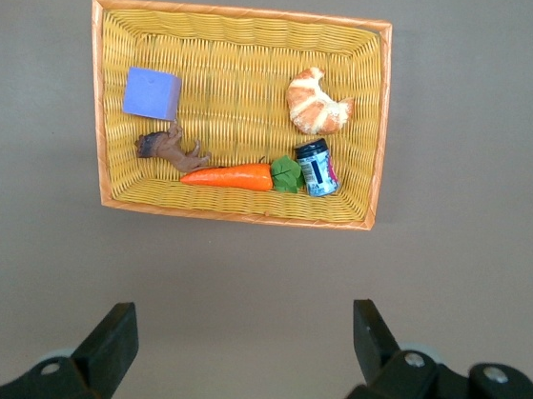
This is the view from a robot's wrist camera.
The yellow basket: how wide? Answer in cm. Number only.

39

please estimate depth for the yellow basket
Answer in cm. Number only.

54

